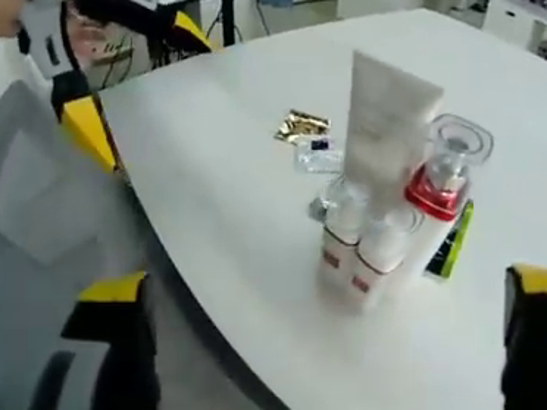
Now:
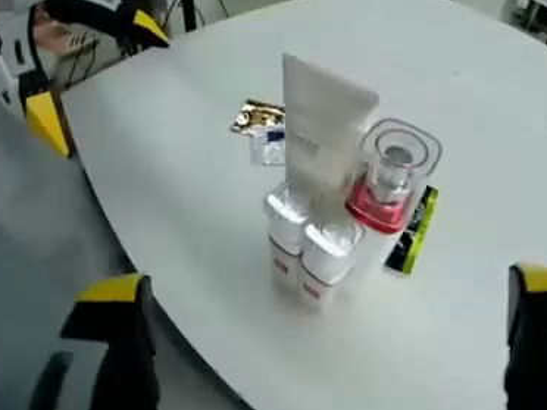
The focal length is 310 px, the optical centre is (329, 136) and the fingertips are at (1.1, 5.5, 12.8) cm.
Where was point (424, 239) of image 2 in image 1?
[461, 247]
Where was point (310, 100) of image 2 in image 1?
[377, 94]
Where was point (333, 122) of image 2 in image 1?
[396, 115]
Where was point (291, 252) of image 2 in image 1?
[348, 241]
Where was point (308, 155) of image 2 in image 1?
[369, 146]
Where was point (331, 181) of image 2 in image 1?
[390, 173]
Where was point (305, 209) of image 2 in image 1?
[366, 195]
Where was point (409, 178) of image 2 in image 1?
[464, 167]
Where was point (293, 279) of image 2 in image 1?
[343, 273]
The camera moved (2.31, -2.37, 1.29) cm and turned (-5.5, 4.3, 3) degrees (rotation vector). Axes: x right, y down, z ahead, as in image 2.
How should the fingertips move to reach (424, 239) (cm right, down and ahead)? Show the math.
Match in image 1: (461, 247)
Lens distortion: too large to triangulate
Estimated depth ≈ 29.2 cm
Right of the camera ≈ 9.6 cm
Down from the camera ≈ 10.4 cm
Offset = (right, down, depth) − fingertips = (9.6, 10.4, 29.2) − (1.1, 5.5, 12.8) = (8.5, 4.9, 16.4) cm
Would the fingertips close on that exact spot? no
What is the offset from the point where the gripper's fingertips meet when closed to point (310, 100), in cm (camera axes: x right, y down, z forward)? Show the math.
Match in image 1: (377, 94)
Lens distortion: small
Corrected for the turn = (377, 94) rotated by (5.5, -4.3, -3) degrees = (351, 62)
Shift in x = 351 − 310 = 41 px
Pixels from centre = 351 − 329 = 22 px
Depth = (focal length × move right − pixels from centre × move ahead) ÷ shift = (310 × 2.31 − 22 × 1.29) ÷ 41 = (716.1 − 28.38) ÷ 41 = 687.72 ÷ 41 = 16.8 cm
Right of the camera = (x − centre x) × depth ÷ focal length = (310 − 329) × 16.8 ÷ 310 = -1.0 cm
Down from the camera = (y − centre y) × depth ÷ focal length = (100 − 136) × 16.8 ÷ 310 = -2.0 cm
Offset = (right, down, depth) − fingertips = (-1.0, -2.0, 16.8) − (1.1, 5.5, 12.8) = (-2.1, -7.5, 4.0) cm
Would the fingertips close on that exact spot? no
